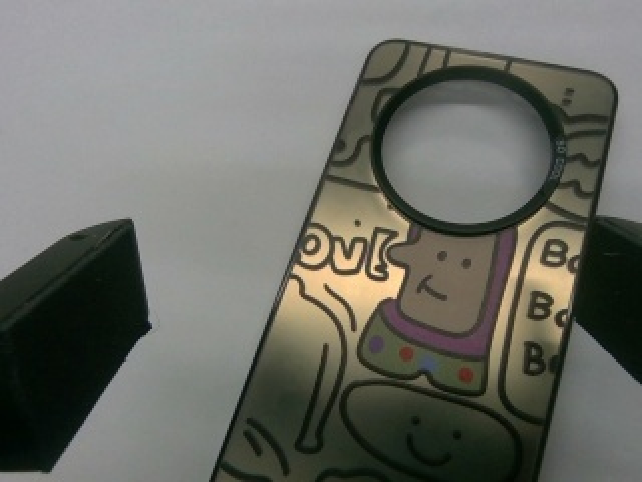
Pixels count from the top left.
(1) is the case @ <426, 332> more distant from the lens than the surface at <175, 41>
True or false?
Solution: false
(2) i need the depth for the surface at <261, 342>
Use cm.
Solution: Around 12.7 cm.
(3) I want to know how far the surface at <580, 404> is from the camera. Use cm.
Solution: Somewhere near 11.4 cm.
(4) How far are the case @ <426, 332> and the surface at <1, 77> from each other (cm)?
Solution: It comes to 20.9 cm.
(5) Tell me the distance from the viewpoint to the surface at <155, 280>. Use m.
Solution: Estimated at 0.150 m.
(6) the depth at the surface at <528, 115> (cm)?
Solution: I'd say 14.0 cm.
